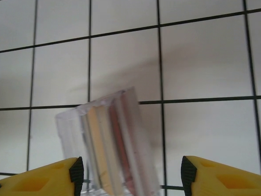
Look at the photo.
Looking at the cards located at (113,155) and point (160,40), the one further back is point (160,40).
Depth-wise, of point (223,183) and the box located at (106,148), the nearer is point (223,183).
From where the picture was taken, point (212,64) is about 206 millimetres away.
From the lens, point (180,57) is about 217 millimetres away.
Ranking point (59,162) and point (225,55) by depth, the farther comes out as point (225,55).
Relative to the camera, point (233,18) sits at a depth of 207 millimetres.
